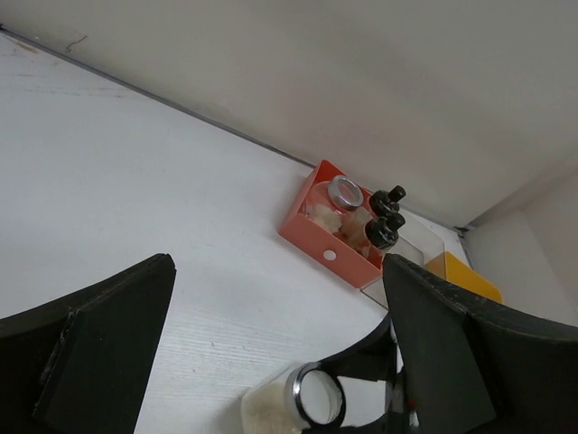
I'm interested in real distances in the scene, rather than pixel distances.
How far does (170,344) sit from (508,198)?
925 mm

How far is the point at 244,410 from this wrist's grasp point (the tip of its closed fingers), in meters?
0.329

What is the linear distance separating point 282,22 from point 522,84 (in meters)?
0.476

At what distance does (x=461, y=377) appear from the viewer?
8.2 centimetres

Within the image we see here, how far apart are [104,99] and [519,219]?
1.020 metres

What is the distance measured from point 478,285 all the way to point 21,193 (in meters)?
0.873

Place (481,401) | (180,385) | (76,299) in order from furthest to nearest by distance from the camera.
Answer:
1. (180,385)
2. (76,299)
3. (481,401)

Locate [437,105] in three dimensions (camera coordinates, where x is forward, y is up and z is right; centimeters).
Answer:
(70.3, 23.4, 29.3)

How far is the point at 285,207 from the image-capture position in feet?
2.176

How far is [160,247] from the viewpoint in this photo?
0.481m

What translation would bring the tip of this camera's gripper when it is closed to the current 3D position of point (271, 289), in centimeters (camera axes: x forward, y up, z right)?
(39.2, -8.7, -2.5)

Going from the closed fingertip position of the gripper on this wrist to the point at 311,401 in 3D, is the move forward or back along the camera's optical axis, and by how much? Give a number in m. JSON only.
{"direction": "forward", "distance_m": 0.203}

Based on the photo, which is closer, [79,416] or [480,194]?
[79,416]

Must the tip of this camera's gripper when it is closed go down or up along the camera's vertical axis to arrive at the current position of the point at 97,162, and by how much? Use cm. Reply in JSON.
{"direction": "up", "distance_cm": 10.2}

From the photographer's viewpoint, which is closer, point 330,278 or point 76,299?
point 76,299

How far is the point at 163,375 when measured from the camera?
39.7 cm

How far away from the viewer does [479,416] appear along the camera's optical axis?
0.075 meters

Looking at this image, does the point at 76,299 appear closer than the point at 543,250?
Yes

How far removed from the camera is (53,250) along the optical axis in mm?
406

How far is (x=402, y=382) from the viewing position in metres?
0.286

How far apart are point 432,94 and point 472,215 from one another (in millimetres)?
455

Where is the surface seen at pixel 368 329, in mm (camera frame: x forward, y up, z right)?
(604, -184, 131)

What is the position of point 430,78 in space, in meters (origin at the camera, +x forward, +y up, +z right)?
(0.656, 0.269, 0.260)

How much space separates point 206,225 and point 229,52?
0.302 m

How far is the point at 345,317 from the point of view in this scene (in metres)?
0.593

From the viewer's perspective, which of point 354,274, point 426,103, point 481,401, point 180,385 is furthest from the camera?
point 426,103

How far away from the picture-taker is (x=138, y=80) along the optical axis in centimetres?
63.2
